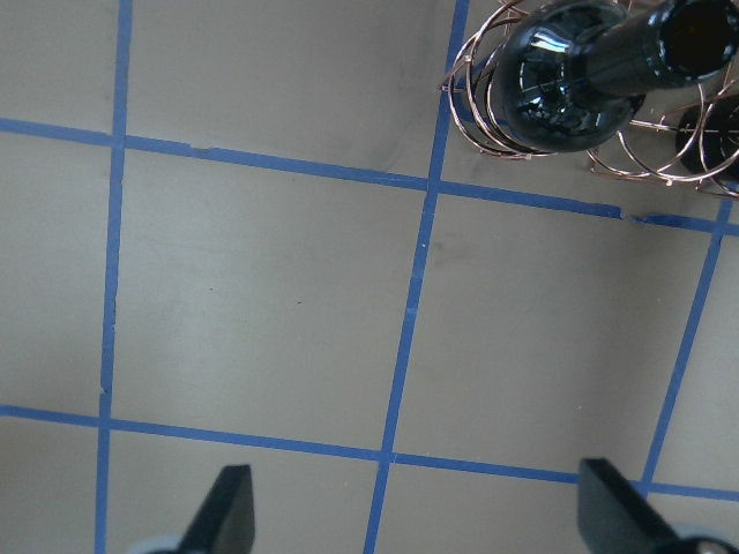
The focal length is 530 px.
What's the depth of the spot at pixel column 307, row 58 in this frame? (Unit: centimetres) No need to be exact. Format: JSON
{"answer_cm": 40}

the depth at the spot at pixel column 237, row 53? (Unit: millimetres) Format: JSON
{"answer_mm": 397}

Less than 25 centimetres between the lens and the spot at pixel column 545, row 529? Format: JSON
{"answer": false}

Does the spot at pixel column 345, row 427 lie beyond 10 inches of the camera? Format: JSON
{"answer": true}

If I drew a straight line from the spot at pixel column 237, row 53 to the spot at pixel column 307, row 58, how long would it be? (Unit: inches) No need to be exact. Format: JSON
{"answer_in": 2}

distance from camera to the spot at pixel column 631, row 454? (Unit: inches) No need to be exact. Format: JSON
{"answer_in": 19}

